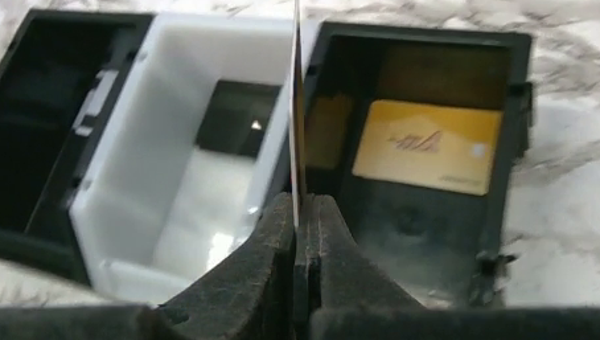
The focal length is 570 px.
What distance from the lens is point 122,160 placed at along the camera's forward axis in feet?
1.178

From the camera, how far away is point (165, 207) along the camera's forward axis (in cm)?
40.5

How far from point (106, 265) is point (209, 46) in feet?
0.508

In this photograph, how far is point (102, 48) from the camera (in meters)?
0.450

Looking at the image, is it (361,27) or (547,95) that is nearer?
(361,27)

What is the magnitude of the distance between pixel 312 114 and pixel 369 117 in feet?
0.230

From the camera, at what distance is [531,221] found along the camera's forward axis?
1.069 ft

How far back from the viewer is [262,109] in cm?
41.0

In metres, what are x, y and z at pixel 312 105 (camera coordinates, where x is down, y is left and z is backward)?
(-0.036, -0.007, -0.319)

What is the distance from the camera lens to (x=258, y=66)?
0.397m

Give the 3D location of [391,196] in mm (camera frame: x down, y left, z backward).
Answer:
(16, -57, -355)

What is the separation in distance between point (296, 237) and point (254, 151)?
28.6cm

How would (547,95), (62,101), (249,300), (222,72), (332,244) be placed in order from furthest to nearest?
1. (62,101)
2. (222,72)
3. (547,95)
4. (332,244)
5. (249,300)

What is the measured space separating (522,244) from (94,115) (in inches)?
13.33

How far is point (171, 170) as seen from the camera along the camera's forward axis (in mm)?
403

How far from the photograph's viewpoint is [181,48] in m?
0.393

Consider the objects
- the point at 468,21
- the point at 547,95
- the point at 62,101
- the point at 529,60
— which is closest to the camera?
the point at 529,60

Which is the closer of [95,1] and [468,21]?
[468,21]

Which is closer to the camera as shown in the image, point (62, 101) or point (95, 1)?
point (62, 101)

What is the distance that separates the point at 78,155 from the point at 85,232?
0.136m

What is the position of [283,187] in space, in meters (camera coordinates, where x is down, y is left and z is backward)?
(0.009, 0.008, -0.302)

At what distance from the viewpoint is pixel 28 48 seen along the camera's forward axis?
42.7cm

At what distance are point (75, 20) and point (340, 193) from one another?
0.751 ft
